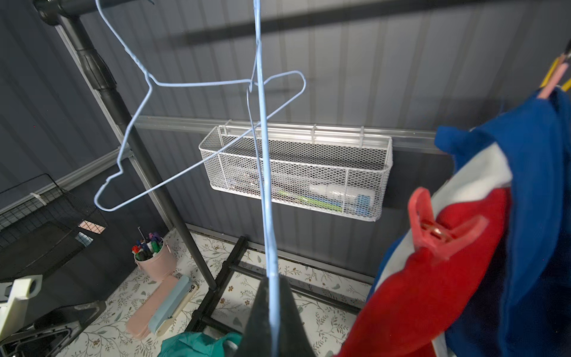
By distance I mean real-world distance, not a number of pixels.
Between pixel (343,178) and pixel (435,28), the distance is 25.3 cm.
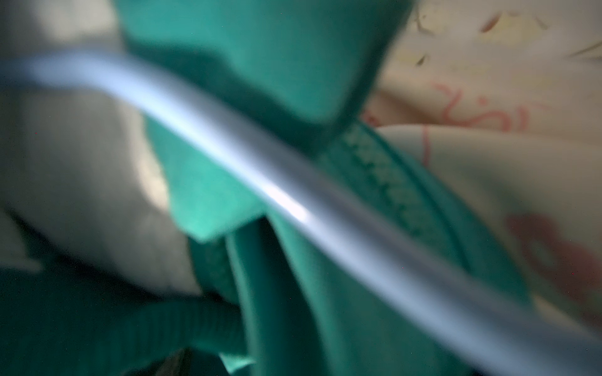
Between pixel (158,360) and pixel (200,302), the distance is 1.8 cm.
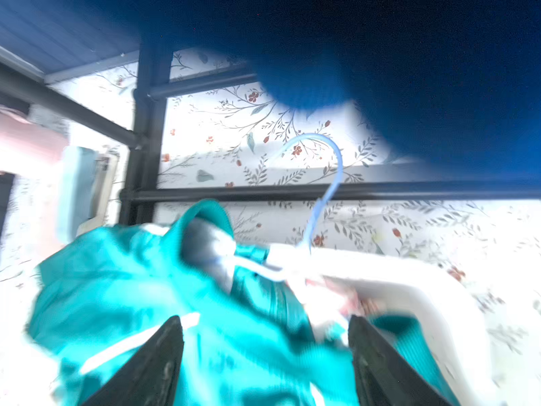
Between pixel (216,132) and pixel (395,280), the distance is 29.5 cm.
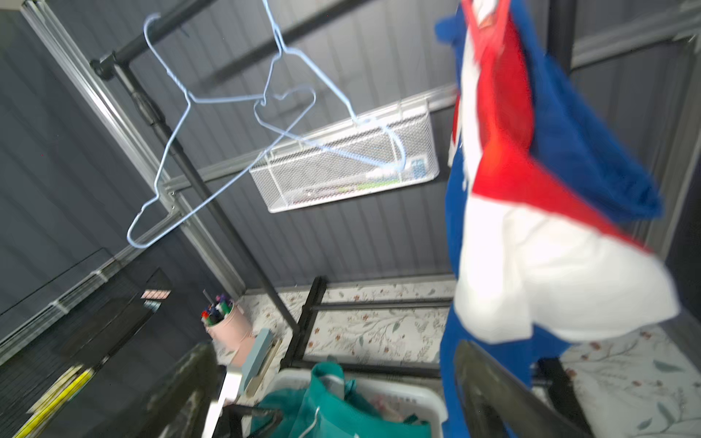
Between pixel (91,265) and pixel (422,292), the distance is 85.6 cm.
